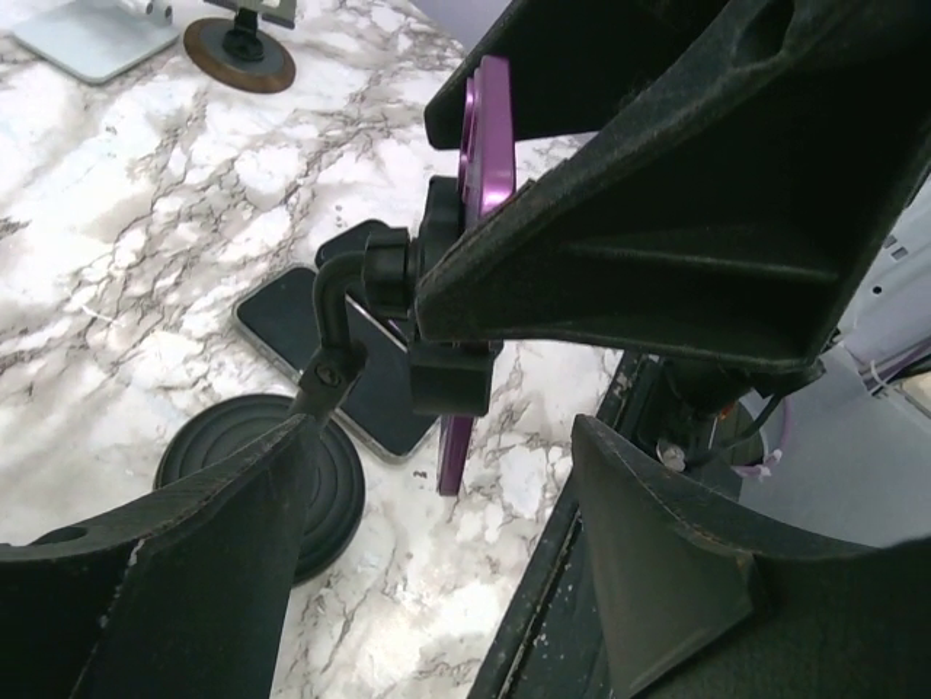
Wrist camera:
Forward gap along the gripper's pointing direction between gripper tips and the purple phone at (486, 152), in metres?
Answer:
0.031 metres.
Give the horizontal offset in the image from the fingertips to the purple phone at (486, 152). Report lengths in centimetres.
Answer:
Right by 1.0 centimetres.
